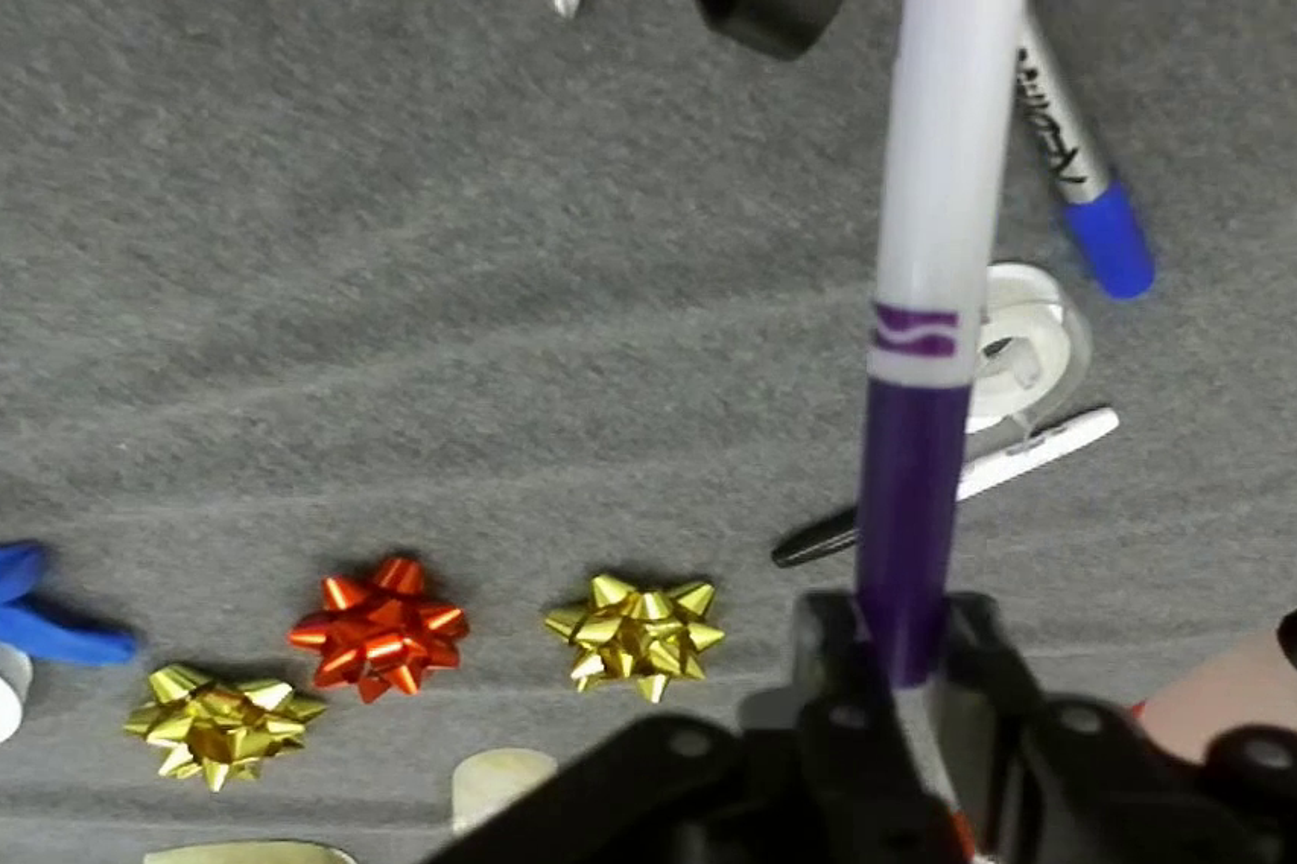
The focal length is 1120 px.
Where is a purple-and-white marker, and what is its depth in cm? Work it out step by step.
Pixel: (906, 390)
Opposite edges: (873, 332), (977, 346)
Apparent size = √((977 − 873)² + (346 − 332)²) = 105 px
Physical size ≈ 1.3 cm
Depth = focal length × physical size / apparent size = 1120 × 1.3 / 105 = 13.9 cm
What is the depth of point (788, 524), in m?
0.445
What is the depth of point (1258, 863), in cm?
9.5
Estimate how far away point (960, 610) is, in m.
0.160
